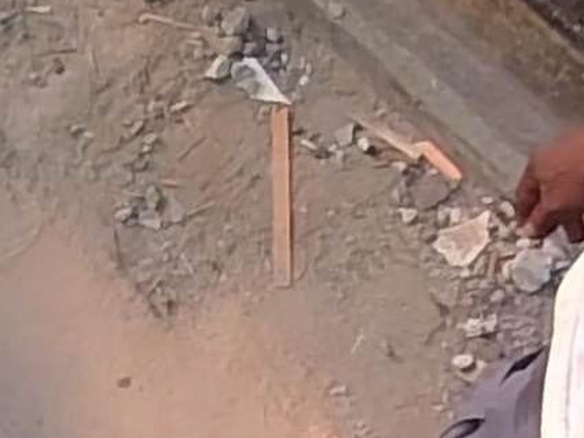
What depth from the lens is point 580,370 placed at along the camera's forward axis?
62.1cm

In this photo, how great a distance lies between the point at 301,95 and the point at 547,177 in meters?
0.904

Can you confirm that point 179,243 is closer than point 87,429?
No

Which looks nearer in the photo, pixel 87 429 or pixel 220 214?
pixel 87 429

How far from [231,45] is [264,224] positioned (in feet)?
1.056

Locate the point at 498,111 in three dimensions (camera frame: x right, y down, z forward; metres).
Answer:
(0.310, -0.161, 1.494)

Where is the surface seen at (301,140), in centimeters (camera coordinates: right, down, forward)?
(1.6, -12.8, 160.8)

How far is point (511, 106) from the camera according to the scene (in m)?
1.483

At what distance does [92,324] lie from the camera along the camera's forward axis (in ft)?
4.792

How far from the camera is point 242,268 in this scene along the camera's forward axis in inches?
60.69

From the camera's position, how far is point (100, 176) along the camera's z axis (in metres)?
1.569

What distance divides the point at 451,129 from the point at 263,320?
415 millimetres

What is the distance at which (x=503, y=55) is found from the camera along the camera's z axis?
1438 millimetres

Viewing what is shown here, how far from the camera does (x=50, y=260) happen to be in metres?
1.492

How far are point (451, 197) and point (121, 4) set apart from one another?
65.6 centimetres

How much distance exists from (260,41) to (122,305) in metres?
0.511

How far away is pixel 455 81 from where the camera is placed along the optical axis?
151.8 cm

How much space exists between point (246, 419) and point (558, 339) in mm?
839

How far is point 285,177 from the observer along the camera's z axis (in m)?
1.589

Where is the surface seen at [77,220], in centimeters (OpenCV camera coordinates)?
(-33.3, 0.2, 151.9)
